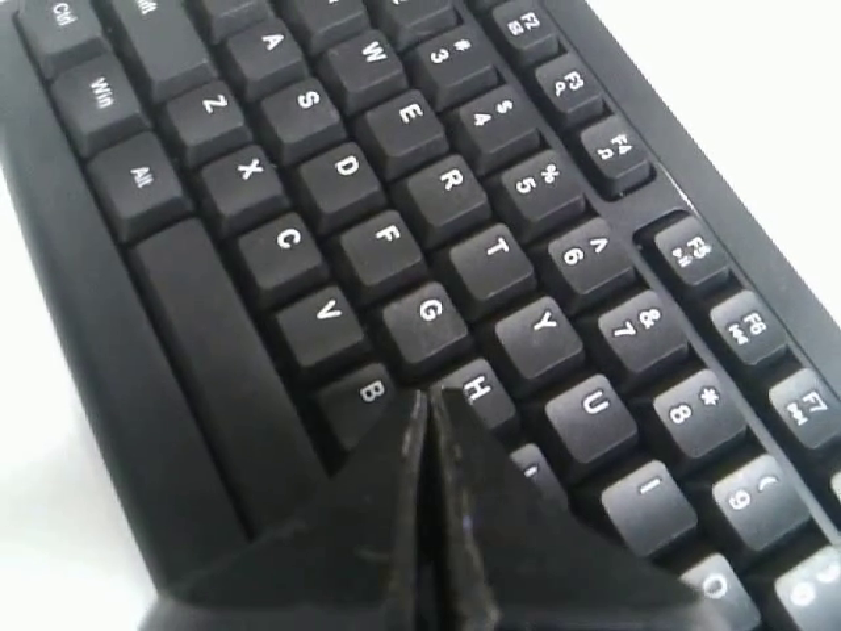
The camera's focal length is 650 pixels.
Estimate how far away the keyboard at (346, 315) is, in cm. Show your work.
Actual size: about 16.2 cm
Edge pixels: (54, 315), (827, 315)
Size in pixels = 827 - 54 = 773 px
Distance from the camera = focal length * actual size / size in pixels = 650 * 16.2 / 773 = 13.6 cm
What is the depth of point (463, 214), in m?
0.139
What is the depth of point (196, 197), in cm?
14.2
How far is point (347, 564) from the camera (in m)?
0.060
